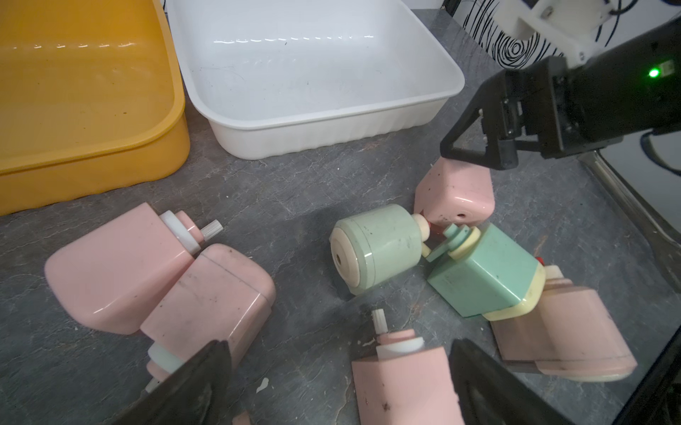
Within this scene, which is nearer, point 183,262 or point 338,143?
point 183,262

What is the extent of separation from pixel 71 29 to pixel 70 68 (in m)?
0.044

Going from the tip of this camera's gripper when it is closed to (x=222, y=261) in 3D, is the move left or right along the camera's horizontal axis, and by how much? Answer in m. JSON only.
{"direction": "left", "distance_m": 0.076}

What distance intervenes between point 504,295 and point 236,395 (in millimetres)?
228

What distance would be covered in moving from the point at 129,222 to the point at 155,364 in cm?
8.6

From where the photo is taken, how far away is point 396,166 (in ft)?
1.100

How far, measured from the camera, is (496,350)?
250 mm

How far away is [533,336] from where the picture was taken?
21.1 cm

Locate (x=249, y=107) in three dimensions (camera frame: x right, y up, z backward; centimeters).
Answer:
(-12.1, 13.6, -32.3)

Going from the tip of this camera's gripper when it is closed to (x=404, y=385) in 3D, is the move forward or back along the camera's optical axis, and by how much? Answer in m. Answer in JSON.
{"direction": "forward", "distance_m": 0.053}

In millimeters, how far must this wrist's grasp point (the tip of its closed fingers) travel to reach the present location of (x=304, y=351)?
139

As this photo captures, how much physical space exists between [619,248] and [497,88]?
0.378 metres

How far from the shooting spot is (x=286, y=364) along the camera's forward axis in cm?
20.7

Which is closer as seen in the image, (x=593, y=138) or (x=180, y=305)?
(x=180, y=305)

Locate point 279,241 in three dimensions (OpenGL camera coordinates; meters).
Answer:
(-0.063, -0.027, -0.254)

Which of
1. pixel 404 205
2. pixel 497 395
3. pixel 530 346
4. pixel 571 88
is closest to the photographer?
pixel 497 395

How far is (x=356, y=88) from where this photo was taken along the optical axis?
386 millimetres

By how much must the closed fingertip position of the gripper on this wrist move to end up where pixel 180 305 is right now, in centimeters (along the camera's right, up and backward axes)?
(-9.5, -0.1, -4.7)

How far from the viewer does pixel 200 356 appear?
82 millimetres

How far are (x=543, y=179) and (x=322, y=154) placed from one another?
366mm

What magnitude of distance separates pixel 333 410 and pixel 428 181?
0.766 ft

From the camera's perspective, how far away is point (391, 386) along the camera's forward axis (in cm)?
14.8

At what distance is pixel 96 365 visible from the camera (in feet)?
0.595

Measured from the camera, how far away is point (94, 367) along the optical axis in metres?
0.181

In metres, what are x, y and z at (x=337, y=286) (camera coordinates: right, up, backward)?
(-0.001, -0.070, -0.245)

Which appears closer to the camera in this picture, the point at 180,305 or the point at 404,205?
the point at 180,305

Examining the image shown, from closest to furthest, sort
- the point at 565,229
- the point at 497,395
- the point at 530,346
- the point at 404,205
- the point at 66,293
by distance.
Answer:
1. the point at 497,395
2. the point at 66,293
3. the point at 530,346
4. the point at 404,205
5. the point at 565,229
